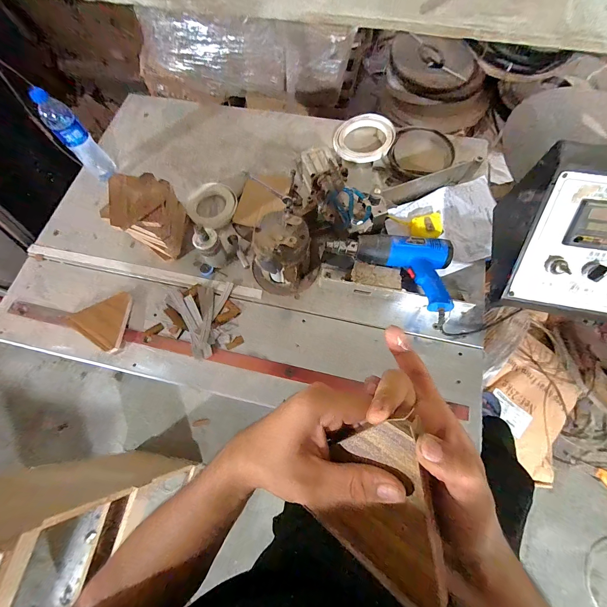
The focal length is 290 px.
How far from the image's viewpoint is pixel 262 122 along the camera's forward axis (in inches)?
35.70

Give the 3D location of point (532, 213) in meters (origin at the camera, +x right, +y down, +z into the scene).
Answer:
(0.393, -0.155, 0.500)

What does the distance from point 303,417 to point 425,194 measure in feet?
2.326

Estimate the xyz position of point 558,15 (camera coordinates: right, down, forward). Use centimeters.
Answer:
(62.4, -70.4, 71.3)

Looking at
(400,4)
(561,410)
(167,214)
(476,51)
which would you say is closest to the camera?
(167,214)

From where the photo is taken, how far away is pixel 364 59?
2.162 meters

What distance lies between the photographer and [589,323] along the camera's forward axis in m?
1.453

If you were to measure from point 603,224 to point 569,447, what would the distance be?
1303 millimetres

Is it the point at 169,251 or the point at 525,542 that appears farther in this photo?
the point at 525,542

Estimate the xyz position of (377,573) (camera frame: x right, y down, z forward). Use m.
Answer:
(0.057, 0.211, 0.227)

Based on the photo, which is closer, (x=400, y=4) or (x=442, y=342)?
(x=442, y=342)

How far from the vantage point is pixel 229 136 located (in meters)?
0.895

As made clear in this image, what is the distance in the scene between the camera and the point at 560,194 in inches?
18.38

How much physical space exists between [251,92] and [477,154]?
1.179 meters

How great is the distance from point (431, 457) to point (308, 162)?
708mm

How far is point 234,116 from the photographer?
914mm

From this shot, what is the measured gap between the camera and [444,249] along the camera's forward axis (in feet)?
2.125

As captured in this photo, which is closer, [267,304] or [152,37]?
[267,304]

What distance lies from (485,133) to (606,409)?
54.58 inches

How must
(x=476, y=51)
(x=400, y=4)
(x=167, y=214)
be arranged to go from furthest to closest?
(x=476, y=51), (x=400, y=4), (x=167, y=214)

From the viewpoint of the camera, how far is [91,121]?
2138 mm

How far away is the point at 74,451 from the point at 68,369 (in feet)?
1.374

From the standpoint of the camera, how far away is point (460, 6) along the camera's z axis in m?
0.755
